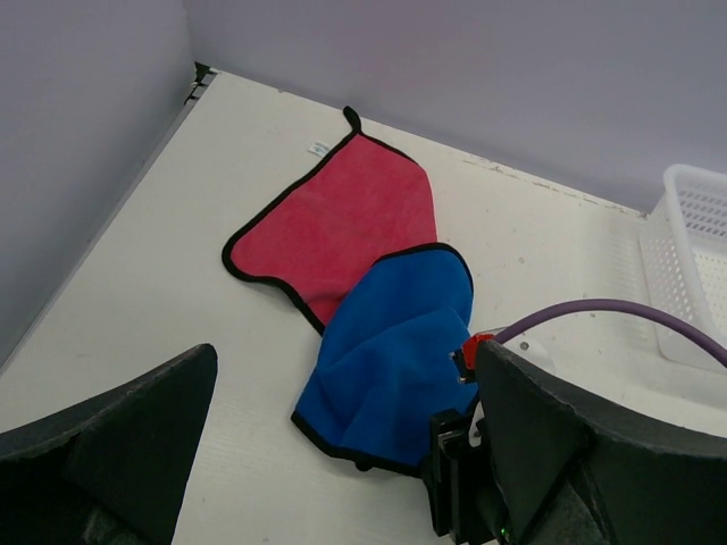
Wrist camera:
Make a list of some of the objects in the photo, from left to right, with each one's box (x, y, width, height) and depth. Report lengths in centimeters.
- red cloth: [223, 107, 213, 225]; 55.2 cm
- blue cloth: [292, 243, 185, 232]; 39.2 cm
- white plastic basket: [640, 165, 87, 206]; 49.0 cm

